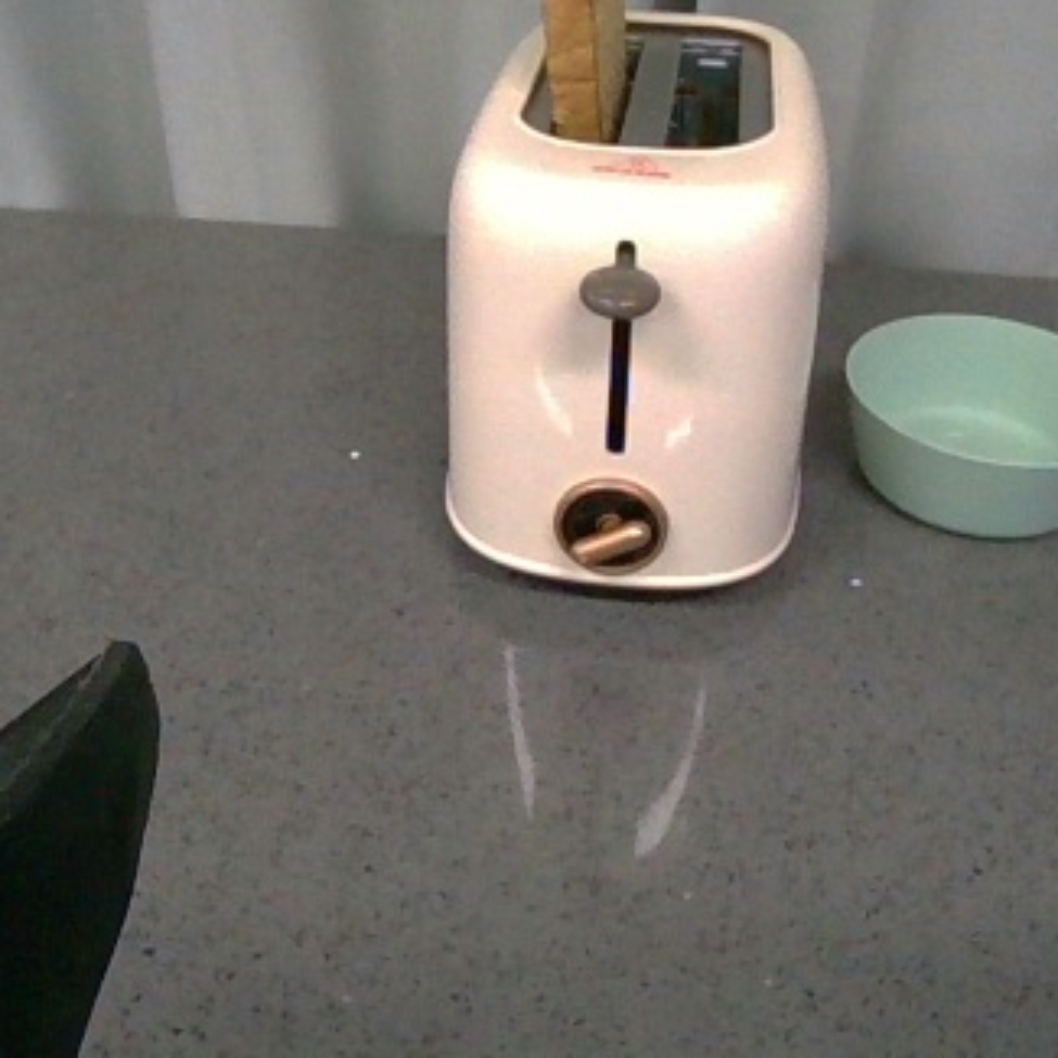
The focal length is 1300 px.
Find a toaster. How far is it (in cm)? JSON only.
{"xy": [629, 278], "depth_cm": 38.5}
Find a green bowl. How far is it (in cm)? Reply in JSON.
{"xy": [991, 424], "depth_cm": 58.5}
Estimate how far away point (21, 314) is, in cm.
67.4
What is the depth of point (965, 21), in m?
0.659
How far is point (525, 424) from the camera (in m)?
0.435
